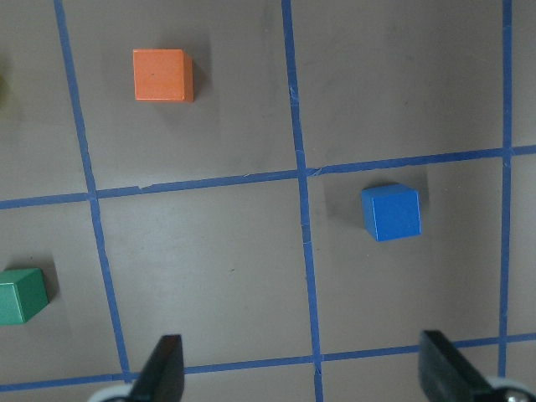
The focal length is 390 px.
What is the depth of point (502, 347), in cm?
49.5
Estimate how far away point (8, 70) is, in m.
0.428
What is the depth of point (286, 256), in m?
0.470
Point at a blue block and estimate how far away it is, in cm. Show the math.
Location: (391, 213)
Opposite edges: (388, 186), (395, 238)
Apparent size = sqrt((395 - 388)^2 + (238 - 186)^2) = 52 px
Actual size: about 5.8 cm
Depth = focal length * actual size / apparent size = 390 * 5.8 / 52 = 43.5 cm
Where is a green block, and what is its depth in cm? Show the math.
Location: (23, 293)
Opposite edges: (24, 269), (24, 322)
Apparent size = 322 - 269 = 53 px
Actual size: about 6.3 cm
Depth = focal length * actual size / apparent size = 390 * 6.3 / 53 = 46.4 cm
